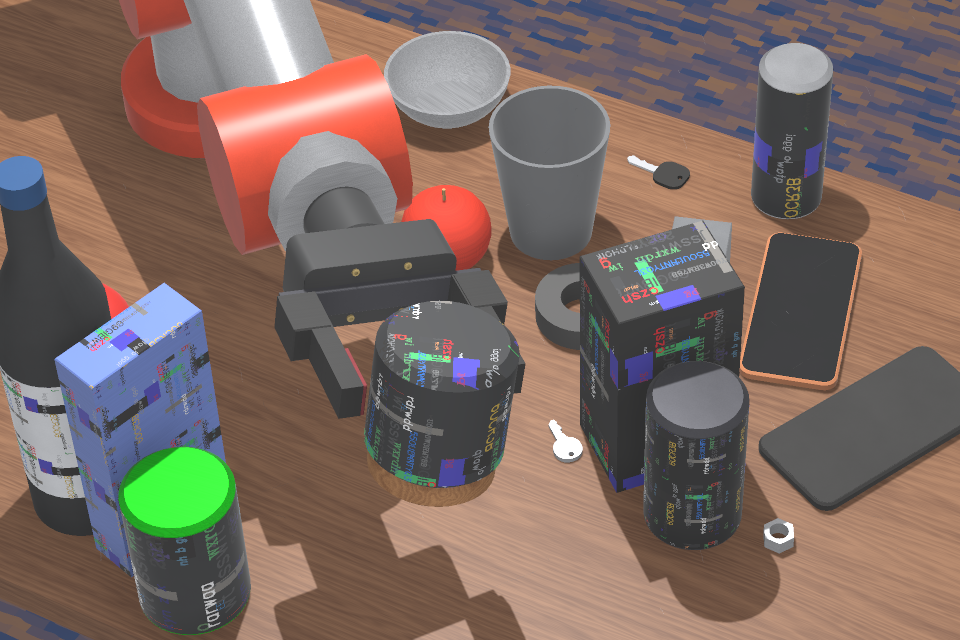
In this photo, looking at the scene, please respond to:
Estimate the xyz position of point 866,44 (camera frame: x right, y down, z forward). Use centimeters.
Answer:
(47.7, -34.0, 320.2)

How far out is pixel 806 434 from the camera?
1.782m

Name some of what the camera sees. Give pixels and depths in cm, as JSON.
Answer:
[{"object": "bowl", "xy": [447, 78], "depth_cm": 205.0}]

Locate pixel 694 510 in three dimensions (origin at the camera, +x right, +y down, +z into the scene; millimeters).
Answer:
(140, 124, 1691)

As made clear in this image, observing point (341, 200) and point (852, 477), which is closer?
point (341, 200)

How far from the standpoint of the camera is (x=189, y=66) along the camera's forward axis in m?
1.969

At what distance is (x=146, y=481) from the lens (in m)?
1.638

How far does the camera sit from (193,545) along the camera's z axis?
162.1cm

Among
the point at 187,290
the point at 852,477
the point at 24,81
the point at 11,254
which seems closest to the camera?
the point at 11,254

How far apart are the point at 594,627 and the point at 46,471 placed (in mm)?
374

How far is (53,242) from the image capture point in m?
1.592

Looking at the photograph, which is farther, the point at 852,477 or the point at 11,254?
the point at 852,477

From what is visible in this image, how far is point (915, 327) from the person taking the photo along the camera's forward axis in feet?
6.097

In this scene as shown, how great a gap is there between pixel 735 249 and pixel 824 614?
0.338m

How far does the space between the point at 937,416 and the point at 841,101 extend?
1388mm

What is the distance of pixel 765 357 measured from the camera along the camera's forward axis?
6.010ft

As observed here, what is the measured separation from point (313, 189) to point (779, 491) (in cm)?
38.5

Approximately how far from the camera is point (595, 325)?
5.551ft
